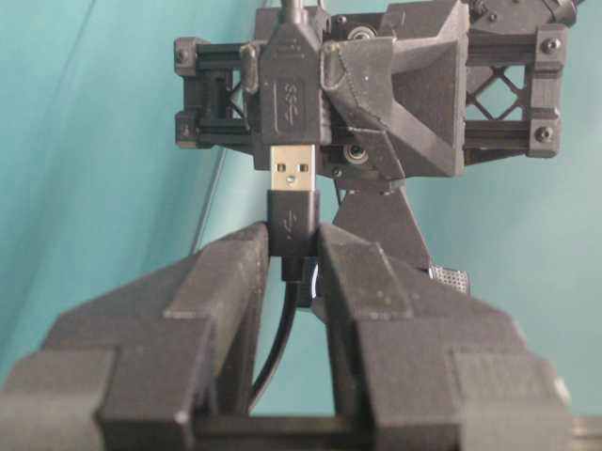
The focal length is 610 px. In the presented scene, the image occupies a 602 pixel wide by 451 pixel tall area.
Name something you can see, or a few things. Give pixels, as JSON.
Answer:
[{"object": "USB plug", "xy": [293, 179]}, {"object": "boxy black socket", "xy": [293, 94]}]

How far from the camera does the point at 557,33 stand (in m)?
0.121
